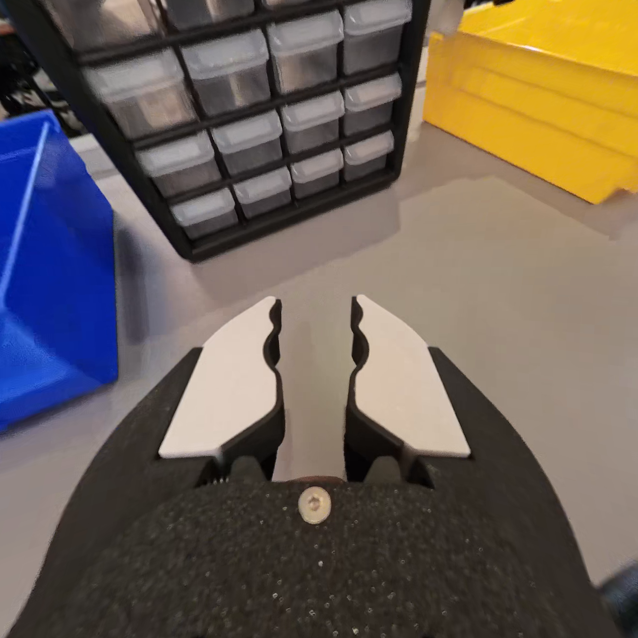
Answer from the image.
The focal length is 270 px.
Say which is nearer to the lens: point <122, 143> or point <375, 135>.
point <122, 143>

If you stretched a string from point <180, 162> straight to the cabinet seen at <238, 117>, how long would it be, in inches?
2.3 inches

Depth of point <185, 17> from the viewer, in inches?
6.4 inches

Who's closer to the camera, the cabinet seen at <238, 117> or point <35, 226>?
point <35, 226>

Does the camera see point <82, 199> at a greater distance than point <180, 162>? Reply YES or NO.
YES

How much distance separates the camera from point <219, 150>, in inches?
8.5 inches

